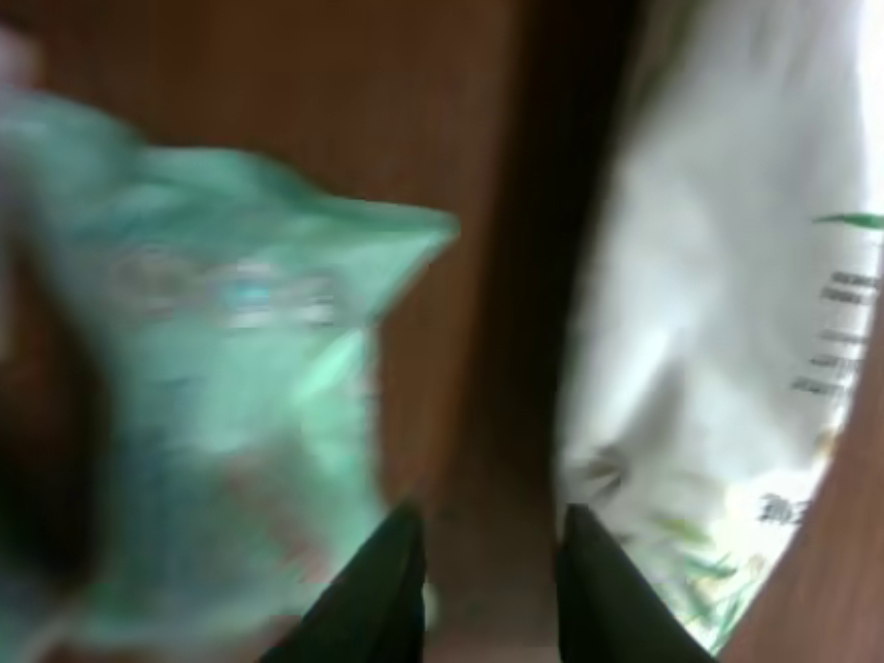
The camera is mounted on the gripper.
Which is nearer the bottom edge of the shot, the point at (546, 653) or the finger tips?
the point at (546, 653)
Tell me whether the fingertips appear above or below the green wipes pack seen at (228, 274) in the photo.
below
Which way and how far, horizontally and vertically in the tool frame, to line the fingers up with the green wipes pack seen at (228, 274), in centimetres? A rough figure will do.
left: 5 centimetres, up: 2 centimetres
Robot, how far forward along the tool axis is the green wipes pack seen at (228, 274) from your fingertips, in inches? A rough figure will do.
2 inches
